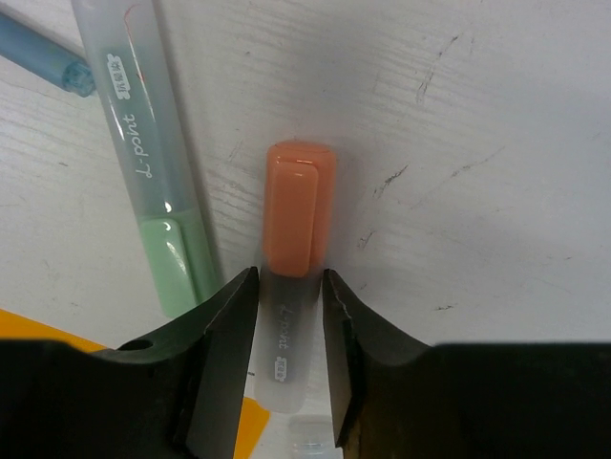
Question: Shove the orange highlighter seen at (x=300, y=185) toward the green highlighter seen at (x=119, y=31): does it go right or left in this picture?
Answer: Left.

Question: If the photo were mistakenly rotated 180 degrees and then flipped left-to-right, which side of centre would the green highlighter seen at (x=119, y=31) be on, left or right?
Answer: Left.

